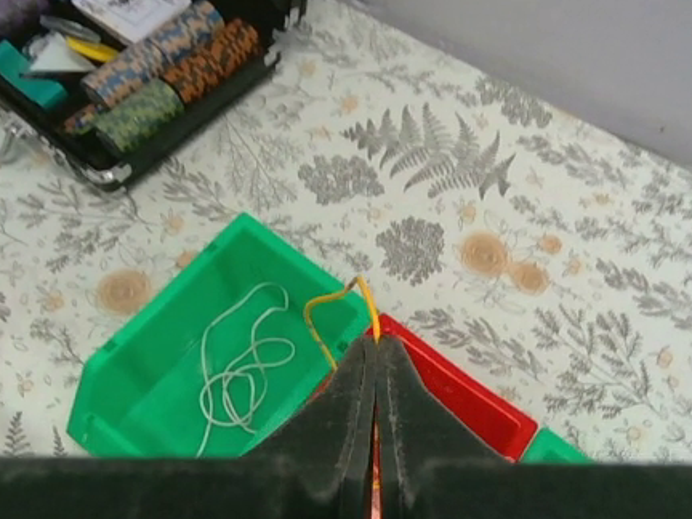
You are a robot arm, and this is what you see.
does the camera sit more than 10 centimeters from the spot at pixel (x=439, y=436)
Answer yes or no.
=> no
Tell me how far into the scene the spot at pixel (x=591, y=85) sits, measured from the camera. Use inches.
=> About 22.5 inches from the camera.
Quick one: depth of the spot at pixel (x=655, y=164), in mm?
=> Somewhere near 559 millimeters.
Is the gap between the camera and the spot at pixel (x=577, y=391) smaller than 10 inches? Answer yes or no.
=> no
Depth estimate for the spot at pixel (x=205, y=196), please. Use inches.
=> Roughly 21.3 inches from the viewpoint.
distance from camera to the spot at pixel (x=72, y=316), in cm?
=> It's about 48.9 centimeters away.
